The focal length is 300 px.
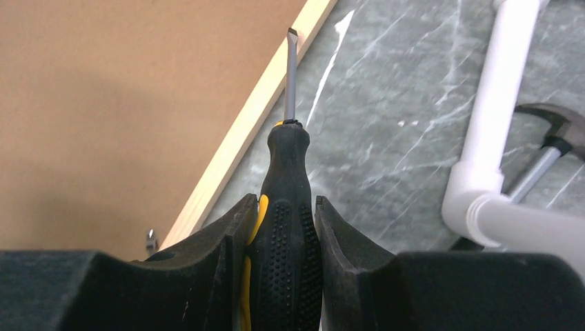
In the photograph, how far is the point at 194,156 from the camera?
233mm

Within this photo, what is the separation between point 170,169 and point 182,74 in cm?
7.6

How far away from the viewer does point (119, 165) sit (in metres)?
0.236

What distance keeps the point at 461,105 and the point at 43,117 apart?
33.6 centimetres

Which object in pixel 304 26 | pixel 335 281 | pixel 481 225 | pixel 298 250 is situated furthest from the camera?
pixel 304 26

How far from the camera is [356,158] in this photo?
0.237m

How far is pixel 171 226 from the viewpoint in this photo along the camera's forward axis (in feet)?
0.763

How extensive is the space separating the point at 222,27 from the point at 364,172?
16.0 cm

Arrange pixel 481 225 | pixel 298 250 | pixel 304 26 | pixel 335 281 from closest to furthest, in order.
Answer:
pixel 335 281 → pixel 298 250 → pixel 481 225 → pixel 304 26

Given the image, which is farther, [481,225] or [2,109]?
[2,109]

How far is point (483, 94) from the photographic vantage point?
0.214 metres

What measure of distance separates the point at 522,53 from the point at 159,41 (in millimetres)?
270

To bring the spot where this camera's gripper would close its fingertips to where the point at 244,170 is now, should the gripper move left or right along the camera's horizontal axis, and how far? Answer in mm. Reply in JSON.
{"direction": "left", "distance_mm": 37}

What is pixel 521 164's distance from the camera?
9.04 inches

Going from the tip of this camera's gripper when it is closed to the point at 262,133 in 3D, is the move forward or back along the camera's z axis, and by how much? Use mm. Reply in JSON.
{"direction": "forward", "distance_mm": 91}

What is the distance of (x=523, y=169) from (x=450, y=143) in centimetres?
5.8

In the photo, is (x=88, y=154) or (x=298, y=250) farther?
(x=88, y=154)

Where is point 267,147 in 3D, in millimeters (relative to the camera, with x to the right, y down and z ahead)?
(-24, -13, 240)

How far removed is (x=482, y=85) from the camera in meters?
0.216

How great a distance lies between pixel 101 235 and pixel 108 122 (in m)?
0.090

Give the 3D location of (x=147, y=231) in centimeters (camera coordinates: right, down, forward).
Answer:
(-11.8, 5.3, 23.3)

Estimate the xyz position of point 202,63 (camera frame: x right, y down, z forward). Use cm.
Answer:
(-7.5, -7.9, 23.4)

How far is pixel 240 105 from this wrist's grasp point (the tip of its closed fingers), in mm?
112

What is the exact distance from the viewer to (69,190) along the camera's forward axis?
23.8 cm

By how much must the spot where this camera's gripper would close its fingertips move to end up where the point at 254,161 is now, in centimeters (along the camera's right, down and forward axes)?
(-2.9, -2.1, 9.1)

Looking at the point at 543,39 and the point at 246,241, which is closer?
the point at 246,241

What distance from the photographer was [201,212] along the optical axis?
0.735ft
